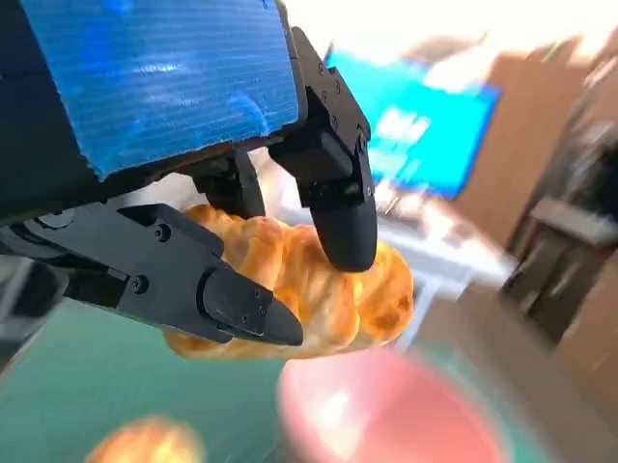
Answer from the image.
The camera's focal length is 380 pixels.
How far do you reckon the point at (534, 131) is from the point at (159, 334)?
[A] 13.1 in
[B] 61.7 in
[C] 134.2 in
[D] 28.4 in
C
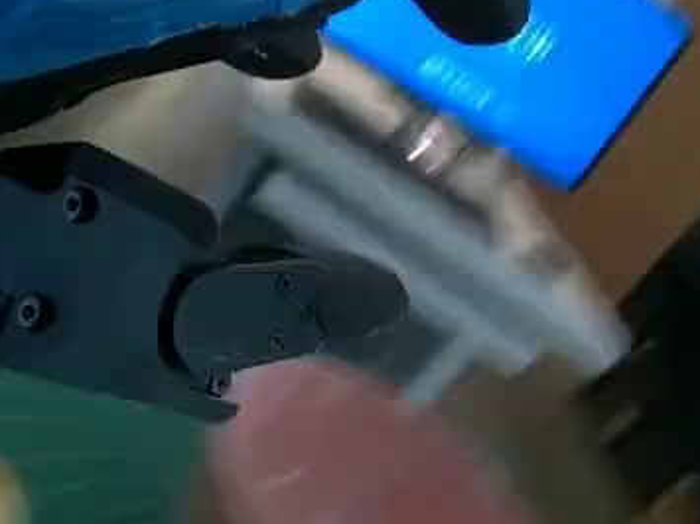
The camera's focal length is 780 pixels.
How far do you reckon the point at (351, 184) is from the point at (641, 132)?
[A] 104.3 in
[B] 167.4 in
A
